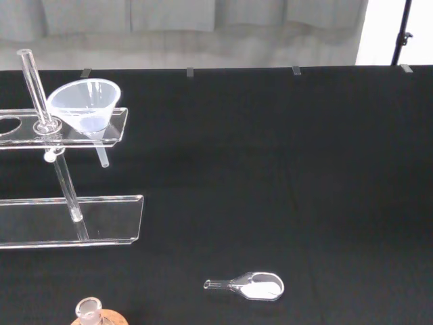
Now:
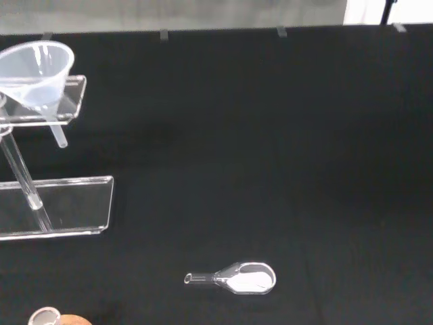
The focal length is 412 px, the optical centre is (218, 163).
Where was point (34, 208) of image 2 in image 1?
[75, 220]
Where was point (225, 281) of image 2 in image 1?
[239, 288]
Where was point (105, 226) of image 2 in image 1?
[136, 238]
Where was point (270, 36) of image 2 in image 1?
[286, 75]
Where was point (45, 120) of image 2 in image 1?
[93, 143]
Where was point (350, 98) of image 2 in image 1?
[358, 132]
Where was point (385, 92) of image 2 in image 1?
[390, 127]
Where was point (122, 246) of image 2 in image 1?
[150, 255]
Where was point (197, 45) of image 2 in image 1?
[220, 82]
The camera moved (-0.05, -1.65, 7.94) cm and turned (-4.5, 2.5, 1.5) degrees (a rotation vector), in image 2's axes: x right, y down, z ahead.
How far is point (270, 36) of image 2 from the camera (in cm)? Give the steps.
Same point in image 1: (286, 75)
Lens distortion: small
Without the rotation = (286, 75) rotated by (4.5, -2.5, -1.5) degrees = (266, 40)
Disparity in x = 266 - 270 = -4 px, too small to triangulate
Estimated depth ≈ 93.3 cm
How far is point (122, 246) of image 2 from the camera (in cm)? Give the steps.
Same point in image 1: (150, 255)
Lens distortion: small
Without the rotation = (150, 255) rotated by (4.5, -2.5, -1.5) degrees = (135, 224)
Disparity in y = 224 - 246 = -22 px
Pixels from centre = 224 - 163 = 61 px
Depth = (focal length · move down - pixels from centre · move ahead) / disparity = (412 · (-1.65) - 61 · 7.94) / (-22) = (-679.8 - 484.34) / (-22) = -1164.14 / (-22) = 52.9 cm
